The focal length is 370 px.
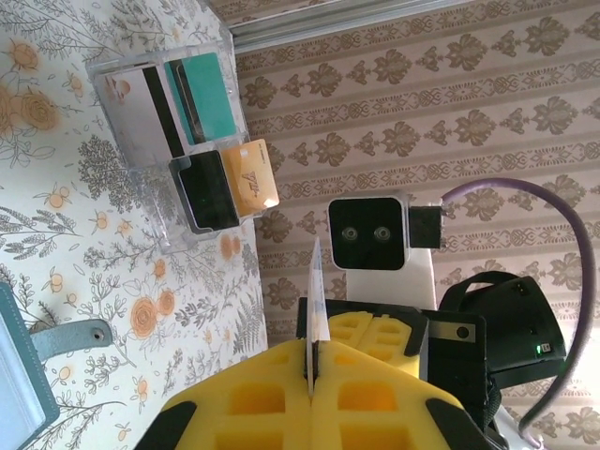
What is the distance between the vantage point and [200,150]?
0.385m

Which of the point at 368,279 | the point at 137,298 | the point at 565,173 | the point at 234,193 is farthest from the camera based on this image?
the point at 565,173

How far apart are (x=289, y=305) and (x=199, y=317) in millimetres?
320

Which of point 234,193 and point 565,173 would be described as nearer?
point 234,193

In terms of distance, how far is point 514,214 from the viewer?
664 mm

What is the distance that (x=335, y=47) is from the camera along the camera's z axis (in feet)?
2.386

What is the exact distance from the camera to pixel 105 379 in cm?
30.6

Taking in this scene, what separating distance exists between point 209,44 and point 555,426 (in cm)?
90.6

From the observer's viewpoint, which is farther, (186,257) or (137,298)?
(186,257)

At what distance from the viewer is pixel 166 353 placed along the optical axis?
1.285 feet

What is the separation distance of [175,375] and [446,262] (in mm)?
515

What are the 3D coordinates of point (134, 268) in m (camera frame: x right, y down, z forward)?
(-0.165, 0.042, 0.356)

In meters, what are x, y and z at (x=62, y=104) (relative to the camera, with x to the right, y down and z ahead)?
(-0.195, -0.098, 0.293)

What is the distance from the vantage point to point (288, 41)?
29.28 inches

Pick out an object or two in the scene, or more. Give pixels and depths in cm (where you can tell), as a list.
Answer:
- orange card [251,173]: 44.2 cm
- teal card [204,85]: 37.9 cm
- card holder [14,394]: 22.5 cm
- credit card [318,291]
- clear tray [169,122]

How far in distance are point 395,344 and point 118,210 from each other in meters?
0.294

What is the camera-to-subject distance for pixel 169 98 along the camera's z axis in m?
0.347

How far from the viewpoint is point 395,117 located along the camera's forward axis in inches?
27.77
